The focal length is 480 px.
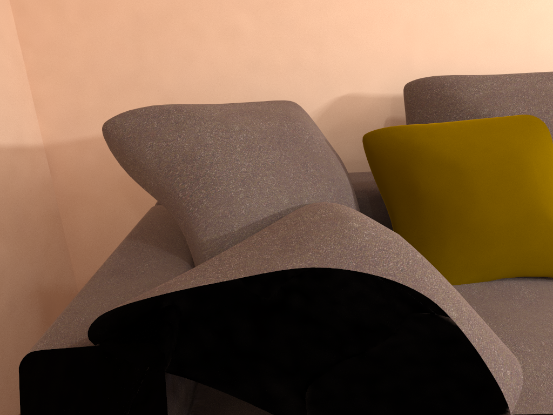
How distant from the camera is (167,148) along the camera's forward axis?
1.17m

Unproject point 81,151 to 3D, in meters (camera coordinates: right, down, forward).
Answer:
(-0.84, -0.24, 2.06)

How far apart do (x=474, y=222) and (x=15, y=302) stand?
5.37 ft

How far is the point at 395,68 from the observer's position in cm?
189

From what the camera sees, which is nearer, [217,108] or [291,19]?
[217,108]

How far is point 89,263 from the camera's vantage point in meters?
2.25

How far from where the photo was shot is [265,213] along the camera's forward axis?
1166mm

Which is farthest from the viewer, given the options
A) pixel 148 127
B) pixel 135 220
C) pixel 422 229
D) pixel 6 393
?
pixel 135 220

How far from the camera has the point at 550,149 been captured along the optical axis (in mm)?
1421

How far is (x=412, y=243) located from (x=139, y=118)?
82 cm

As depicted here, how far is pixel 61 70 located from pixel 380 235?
5.20ft

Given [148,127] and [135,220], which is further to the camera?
[135,220]

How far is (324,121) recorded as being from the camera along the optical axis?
198 centimetres

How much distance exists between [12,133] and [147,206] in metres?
0.60

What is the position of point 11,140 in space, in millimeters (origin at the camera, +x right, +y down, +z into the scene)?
(-1015, -258, 1835)

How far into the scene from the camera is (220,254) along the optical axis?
1027 millimetres

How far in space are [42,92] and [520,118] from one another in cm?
180

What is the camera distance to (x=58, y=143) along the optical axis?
2.06 metres

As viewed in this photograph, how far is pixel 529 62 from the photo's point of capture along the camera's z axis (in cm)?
187

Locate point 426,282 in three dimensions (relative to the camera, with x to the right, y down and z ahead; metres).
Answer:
(0.28, 0.14, 0.90)

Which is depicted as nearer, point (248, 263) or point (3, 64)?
point (248, 263)

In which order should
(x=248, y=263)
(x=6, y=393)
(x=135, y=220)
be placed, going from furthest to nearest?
(x=135, y=220) → (x=6, y=393) → (x=248, y=263)

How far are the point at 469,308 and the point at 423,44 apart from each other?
1.25 metres
